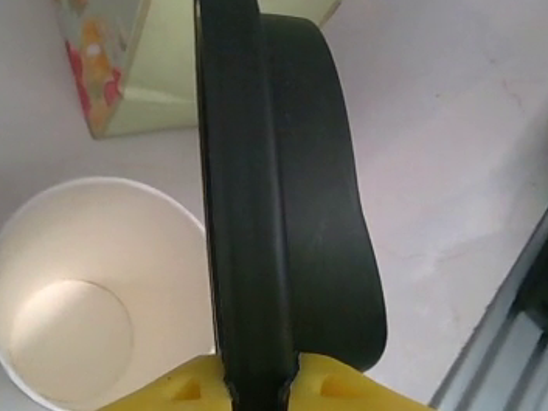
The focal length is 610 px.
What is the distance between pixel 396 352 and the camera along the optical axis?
39.0 centimetres

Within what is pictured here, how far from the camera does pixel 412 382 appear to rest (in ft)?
1.270

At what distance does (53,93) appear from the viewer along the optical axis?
354 mm

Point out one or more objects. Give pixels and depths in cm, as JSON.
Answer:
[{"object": "black domed lid", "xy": [274, 244], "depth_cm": 7.9}]

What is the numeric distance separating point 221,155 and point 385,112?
1.303 feet

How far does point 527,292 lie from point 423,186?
4.13 inches

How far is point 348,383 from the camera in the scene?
83 millimetres

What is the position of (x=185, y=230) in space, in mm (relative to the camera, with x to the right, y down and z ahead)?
(-36, 10, 249)

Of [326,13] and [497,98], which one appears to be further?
[497,98]

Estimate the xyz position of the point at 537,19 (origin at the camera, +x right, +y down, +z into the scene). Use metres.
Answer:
(0.259, -0.183, 0.594)

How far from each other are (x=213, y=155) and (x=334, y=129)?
0.142 feet

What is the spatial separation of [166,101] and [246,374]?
272 mm

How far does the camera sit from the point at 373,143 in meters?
0.446

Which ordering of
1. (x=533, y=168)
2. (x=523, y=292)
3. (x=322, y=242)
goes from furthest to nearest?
(x=533, y=168) > (x=523, y=292) > (x=322, y=242)

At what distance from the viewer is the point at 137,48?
0.278m

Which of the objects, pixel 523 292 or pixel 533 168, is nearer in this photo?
pixel 523 292

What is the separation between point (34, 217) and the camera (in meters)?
0.227

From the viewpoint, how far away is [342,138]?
0.391 ft
